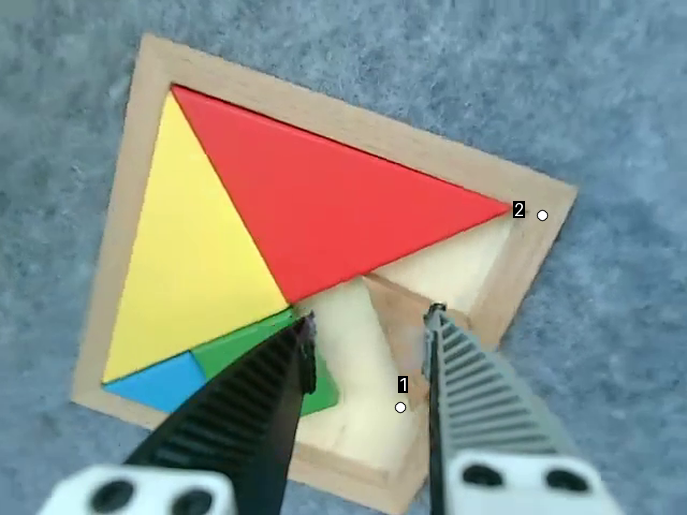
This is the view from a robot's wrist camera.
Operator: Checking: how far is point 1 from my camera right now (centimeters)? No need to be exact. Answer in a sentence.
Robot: The camera depth at point 1 is 16 cm.
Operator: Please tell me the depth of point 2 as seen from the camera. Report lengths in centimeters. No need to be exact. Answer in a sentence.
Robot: The camera is separated from point 2 by 13 cm.
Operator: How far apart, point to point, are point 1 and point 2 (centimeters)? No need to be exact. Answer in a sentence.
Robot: The direct distance between point 1 and point 2 works out to 8 cm.
